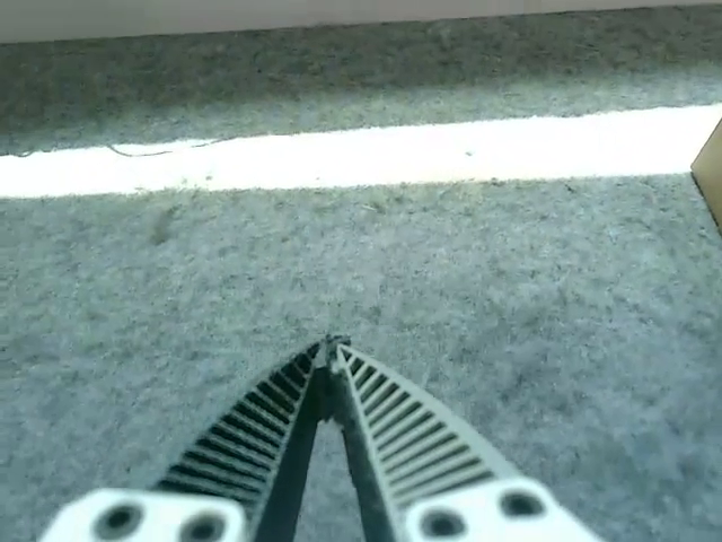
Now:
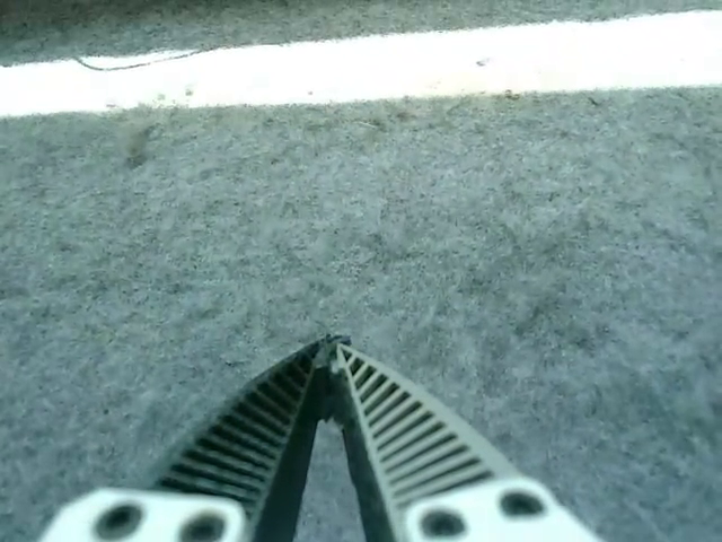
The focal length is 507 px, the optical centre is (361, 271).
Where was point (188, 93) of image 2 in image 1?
[208, 177]
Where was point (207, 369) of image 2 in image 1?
hidden
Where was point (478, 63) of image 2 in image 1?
[467, 153]
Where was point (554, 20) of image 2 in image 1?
[534, 116]
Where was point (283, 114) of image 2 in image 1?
[293, 197]
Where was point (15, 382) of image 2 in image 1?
[45, 441]
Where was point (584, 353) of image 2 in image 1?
[564, 418]
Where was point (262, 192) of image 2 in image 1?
[273, 268]
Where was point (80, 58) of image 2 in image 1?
[113, 145]
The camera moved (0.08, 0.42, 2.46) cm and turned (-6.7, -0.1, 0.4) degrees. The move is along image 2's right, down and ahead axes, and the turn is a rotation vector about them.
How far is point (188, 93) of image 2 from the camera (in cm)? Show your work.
Match in image 1: (208, 177)
Lens distortion: small
Corrected for the turn = (208, 177) rotated by (6.7, 0.1, -0.4) degrees = (204, 115)
Parallax in y = 115 − 93 = 22 px
Pixels from centre = 115 − 271 = -156 px
Depth = (focal length × move down − pixels from centre × move ahead) ÷ parallax = (507 × 0.42 − (-156) × 2.46) ÷ 22 = (212.94 − (-383.76)) ÷ 22 = 596.7 ÷ 22 = 27.1 cm
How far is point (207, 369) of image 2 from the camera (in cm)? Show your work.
Match in image 1: hidden, so can't triangulate
Depth ≈ 18.8 cm
